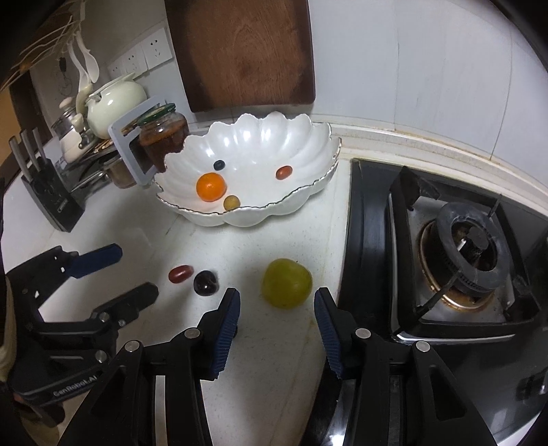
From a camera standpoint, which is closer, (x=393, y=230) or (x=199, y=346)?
(x=199, y=346)

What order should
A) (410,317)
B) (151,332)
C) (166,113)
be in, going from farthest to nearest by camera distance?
(166,113) > (151,332) > (410,317)

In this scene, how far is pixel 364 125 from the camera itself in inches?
13.44

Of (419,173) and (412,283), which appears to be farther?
(419,173)

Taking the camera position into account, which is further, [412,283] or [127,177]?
[127,177]

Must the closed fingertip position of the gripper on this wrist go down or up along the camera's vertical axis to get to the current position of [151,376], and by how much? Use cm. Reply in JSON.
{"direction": "down", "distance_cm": 2.0}

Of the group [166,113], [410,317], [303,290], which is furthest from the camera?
[166,113]

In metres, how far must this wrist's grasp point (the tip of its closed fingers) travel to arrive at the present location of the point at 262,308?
0.087

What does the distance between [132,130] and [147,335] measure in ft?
1.261

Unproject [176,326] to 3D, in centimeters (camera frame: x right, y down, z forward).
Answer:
(-11.2, 10.2, 20.1)

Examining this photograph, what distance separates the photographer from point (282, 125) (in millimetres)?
366

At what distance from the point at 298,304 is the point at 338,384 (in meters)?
0.084

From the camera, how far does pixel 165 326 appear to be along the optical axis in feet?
0.664

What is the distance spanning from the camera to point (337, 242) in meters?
0.244

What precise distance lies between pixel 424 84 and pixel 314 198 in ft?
0.979

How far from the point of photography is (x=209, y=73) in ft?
0.993

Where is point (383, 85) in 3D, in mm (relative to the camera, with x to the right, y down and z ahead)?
(186, -261, 264)

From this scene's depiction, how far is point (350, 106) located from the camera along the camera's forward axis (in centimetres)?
32.1

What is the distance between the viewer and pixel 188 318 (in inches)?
8.15

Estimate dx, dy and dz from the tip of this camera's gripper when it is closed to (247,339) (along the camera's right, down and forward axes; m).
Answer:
(-0.030, 0.065, 0.058)

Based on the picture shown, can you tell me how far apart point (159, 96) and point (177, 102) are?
0.051m

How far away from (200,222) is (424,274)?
0.264 metres

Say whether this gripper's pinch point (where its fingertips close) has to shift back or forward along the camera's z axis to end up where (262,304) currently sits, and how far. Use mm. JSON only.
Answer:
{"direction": "forward", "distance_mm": 81}

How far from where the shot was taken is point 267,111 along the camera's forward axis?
374 mm

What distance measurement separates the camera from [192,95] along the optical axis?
0.348m

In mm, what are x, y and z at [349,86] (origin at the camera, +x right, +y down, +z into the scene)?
(130, -263, 291)

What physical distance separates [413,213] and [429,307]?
0.512 ft
